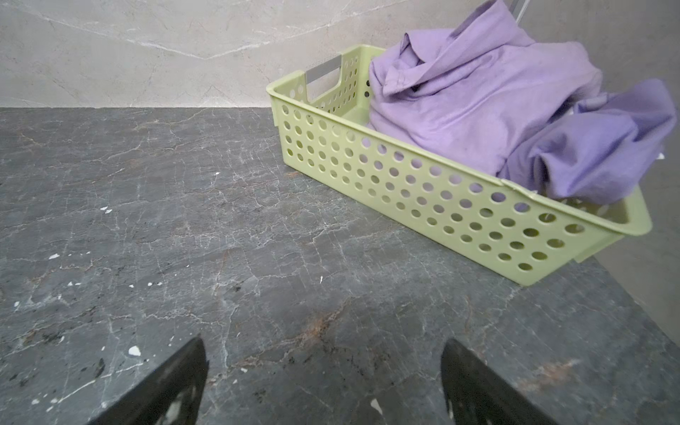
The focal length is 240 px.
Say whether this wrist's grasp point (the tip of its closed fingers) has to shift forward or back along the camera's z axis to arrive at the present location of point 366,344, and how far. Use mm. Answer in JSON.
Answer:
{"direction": "forward", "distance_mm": 74}

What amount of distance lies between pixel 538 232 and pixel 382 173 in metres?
0.117

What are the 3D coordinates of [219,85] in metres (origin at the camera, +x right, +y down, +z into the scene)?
(-0.177, -0.199, 0.398)

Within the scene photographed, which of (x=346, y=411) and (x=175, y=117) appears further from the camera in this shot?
(x=175, y=117)

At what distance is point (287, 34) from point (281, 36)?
0.010 meters

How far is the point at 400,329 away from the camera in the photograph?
176 mm

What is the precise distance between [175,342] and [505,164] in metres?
0.291

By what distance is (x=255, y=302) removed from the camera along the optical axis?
0.606 feet

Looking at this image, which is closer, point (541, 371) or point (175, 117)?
point (541, 371)

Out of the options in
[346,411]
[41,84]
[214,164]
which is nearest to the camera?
[346,411]

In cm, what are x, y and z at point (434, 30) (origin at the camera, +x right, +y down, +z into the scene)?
(13.8, -21.6, 30.3)

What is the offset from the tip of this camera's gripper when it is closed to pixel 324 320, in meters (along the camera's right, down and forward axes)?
(0.000, 0.025, 0.084)

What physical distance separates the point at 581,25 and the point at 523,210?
0.283m

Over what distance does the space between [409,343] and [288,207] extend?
0.516ft

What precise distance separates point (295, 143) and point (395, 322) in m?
0.187

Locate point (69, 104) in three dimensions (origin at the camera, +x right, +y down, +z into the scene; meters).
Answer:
(-0.423, -0.168, 0.393)

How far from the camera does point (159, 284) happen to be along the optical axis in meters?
0.192

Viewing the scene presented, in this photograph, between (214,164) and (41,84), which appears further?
(41,84)

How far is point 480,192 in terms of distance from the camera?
0.562ft

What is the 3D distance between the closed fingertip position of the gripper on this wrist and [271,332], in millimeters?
91

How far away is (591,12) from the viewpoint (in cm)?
26.8

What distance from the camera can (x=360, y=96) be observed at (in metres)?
0.390

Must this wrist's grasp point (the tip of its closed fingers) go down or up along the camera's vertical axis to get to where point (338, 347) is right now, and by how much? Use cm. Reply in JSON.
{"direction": "down", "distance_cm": 3.8}

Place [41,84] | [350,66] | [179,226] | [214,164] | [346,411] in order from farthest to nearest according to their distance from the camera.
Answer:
1. [41,84]
2. [350,66]
3. [214,164]
4. [179,226]
5. [346,411]

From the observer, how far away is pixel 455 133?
236mm

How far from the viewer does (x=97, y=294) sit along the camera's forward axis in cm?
18.4

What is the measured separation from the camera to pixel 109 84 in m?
0.380
